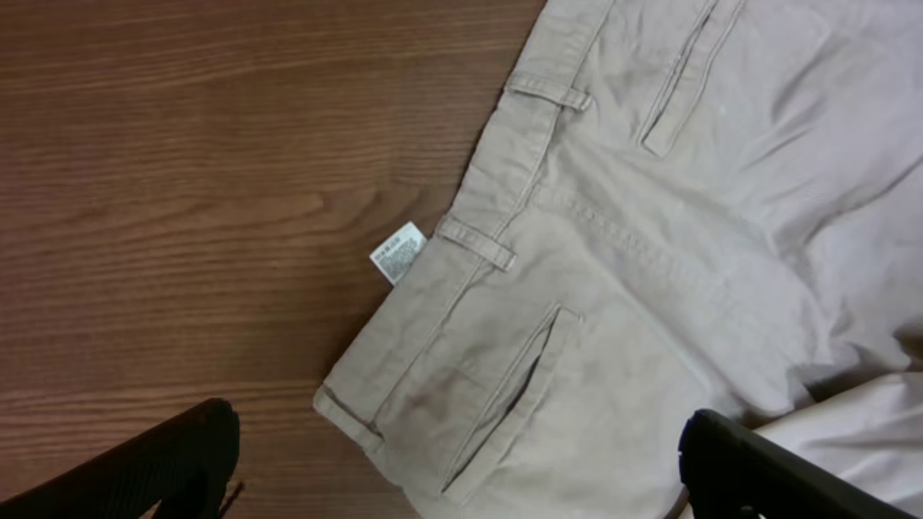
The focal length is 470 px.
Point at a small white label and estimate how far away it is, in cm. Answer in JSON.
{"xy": [395, 253], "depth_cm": 31.4}
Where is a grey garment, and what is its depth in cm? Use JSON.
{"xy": [665, 271], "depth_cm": 31.4}
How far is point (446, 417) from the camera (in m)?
0.312
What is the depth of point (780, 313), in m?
0.312
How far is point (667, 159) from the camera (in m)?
0.315
